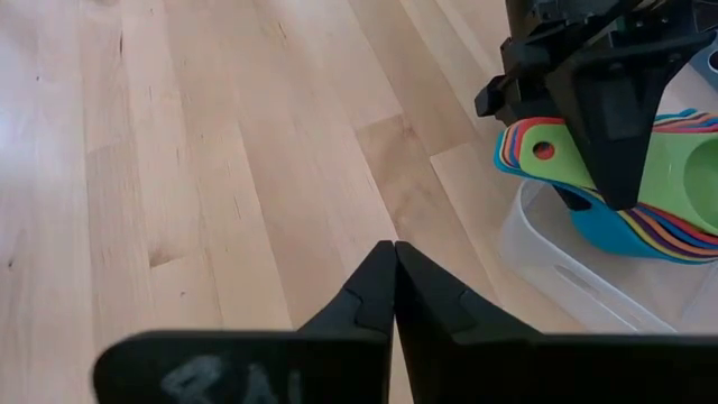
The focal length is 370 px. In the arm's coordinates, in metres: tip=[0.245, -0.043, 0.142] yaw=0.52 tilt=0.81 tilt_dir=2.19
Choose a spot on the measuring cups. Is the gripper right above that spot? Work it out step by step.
Measuring cups: pixel (662, 191)
Spot straight below the gripper: (397, 326)
Offset right in the picture: about 0.132 m
Offset up in the picture: about 0.052 m
Picture right, in the arm's axes = (cos(yaw), sin(yaw)) = (cos(0.52), sin(0.52)) = (0.868, 0.497)
Picture up, in the arm's axes = (-sin(yaw), cos(yaw)) = (-0.497, 0.868)
Move = offset right * picture right + offset up * picture up = 0.132 * (0.868, 0.497) + 0.052 * (-0.497, 0.868) = (0.089, 0.111) m
Target = tip + move = (0.245, -0.043) + (0.089, 0.111) = (0.334, 0.068) m
Distance to move = sqrt(0.089^2 + 0.111^2) = 0.142 m
Lined up (within 0.02 m)? 0.142 >= 0.02, so no
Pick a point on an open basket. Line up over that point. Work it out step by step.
Open basket: pixel (561, 264)
Spot straight below the gripper: (397, 326)
Offset right in the picture: about 0.116 m
Offset up in the picture: about 0.041 m
Picture right, in the arm's axes = (cos(yaw), sin(yaw)) = (cos(0.52), sin(0.52)) = (0.868, 0.497)
Picture up, in the arm's axes = (-sin(yaw), cos(yaw)) = (-0.497, 0.868)
Move = offset right * picture right + offset up * picture up = 0.116 * (0.868, 0.497) + 0.041 * (-0.497, 0.868) = (0.080, 0.093) m
Target = tip + move = (0.245, -0.043) + (0.080, 0.093) = (0.325, 0.050) m
Distance to move = sqrt(0.080^2 + 0.093^2) = 0.123 m
Lined up before the move (within 0.02 m)? 0.123 >= 0.02, so no
